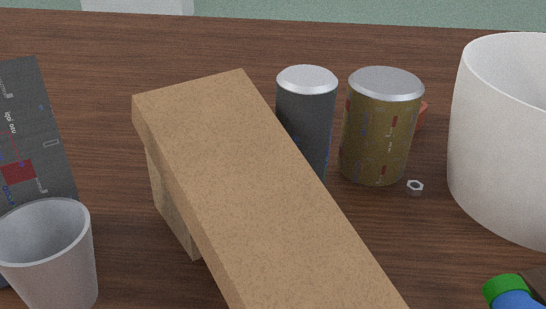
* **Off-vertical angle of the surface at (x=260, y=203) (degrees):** 66°
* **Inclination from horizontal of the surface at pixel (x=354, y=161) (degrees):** 90°
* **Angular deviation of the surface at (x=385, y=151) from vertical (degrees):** 0°
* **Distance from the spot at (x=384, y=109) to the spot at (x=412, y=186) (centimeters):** 10.6 cm
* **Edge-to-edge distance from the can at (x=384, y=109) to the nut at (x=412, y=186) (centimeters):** 0.9 cm
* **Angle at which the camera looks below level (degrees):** 35°
